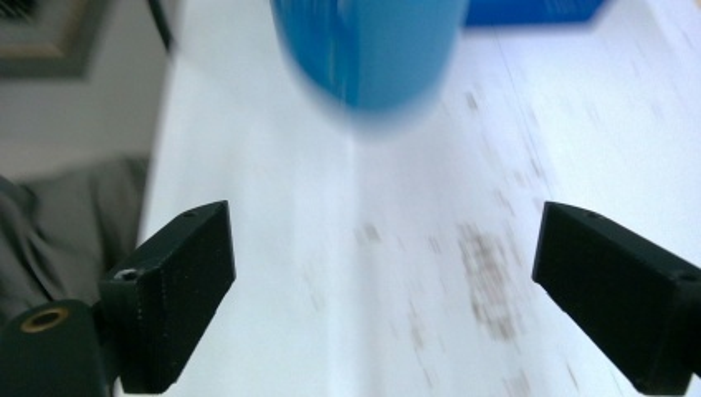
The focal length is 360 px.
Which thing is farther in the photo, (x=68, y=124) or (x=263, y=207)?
(x=68, y=124)

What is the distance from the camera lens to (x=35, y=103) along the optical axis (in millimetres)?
1106

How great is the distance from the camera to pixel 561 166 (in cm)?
27.9

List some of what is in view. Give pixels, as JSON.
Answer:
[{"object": "blue bottle", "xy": [369, 50]}]

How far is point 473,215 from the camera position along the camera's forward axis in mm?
261

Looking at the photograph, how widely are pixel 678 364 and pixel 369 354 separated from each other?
179 millimetres

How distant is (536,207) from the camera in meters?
0.264

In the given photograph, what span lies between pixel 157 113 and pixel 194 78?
0.904 m

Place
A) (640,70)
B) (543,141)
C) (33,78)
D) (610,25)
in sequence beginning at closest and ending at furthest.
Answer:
1. (543,141)
2. (640,70)
3. (610,25)
4. (33,78)

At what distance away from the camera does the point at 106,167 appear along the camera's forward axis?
382 mm

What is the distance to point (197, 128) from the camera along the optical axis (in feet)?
0.965

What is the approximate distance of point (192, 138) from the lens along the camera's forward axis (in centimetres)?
29.0

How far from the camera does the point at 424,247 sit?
252mm

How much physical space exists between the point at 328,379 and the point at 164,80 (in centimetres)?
119.1

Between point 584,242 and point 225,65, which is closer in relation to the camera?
point 584,242

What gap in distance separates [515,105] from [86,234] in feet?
1.352

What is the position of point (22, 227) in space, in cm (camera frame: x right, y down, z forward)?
(-31.5, 2.8, 34.4)

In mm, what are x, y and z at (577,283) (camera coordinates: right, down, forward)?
(54, 20, 84)
